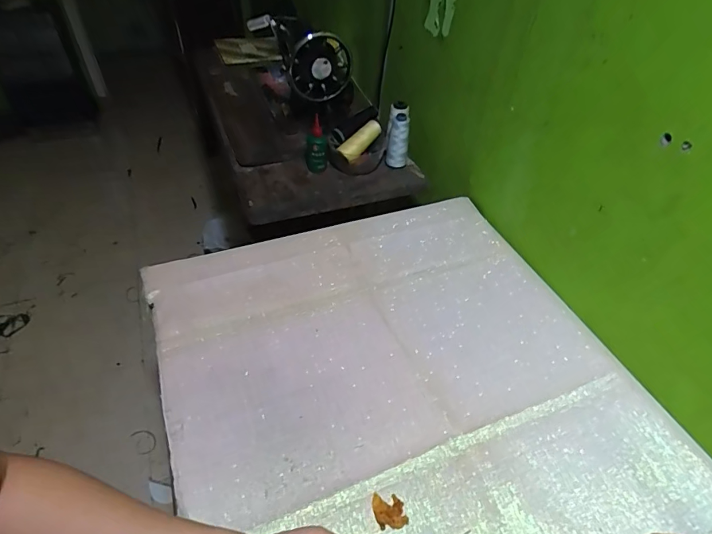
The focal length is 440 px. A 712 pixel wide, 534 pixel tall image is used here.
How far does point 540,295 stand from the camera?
70.4 cm

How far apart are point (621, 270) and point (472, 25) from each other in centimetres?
49.4

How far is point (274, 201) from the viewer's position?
831mm

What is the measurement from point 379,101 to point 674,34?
2.111ft

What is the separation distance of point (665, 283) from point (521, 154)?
29.3cm

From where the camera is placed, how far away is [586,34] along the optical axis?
552mm

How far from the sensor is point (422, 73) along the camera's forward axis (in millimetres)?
897

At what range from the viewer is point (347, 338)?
639 millimetres

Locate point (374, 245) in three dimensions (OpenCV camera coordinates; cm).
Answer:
(3.2, -3.8, 76.5)

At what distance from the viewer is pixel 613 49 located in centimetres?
52.0

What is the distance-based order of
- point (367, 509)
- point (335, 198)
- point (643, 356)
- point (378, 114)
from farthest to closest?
point (378, 114) → point (335, 198) → point (643, 356) → point (367, 509)

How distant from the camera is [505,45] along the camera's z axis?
0.700 metres

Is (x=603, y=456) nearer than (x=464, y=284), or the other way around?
(x=603, y=456)

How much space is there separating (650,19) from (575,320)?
16.06 inches

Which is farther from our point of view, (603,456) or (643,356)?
(643,356)

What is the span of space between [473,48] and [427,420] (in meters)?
0.641

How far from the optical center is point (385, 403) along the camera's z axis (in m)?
0.571

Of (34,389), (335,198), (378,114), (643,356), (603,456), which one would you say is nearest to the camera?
(603,456)

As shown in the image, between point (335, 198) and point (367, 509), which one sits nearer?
point (367, 509)

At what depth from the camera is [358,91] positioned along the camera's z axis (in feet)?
3.170

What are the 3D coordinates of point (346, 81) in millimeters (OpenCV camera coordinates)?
(-20, -393, 924)

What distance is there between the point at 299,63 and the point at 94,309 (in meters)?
1.176

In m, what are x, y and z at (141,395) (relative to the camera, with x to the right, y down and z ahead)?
(-0.639, 0.381, 1.298)
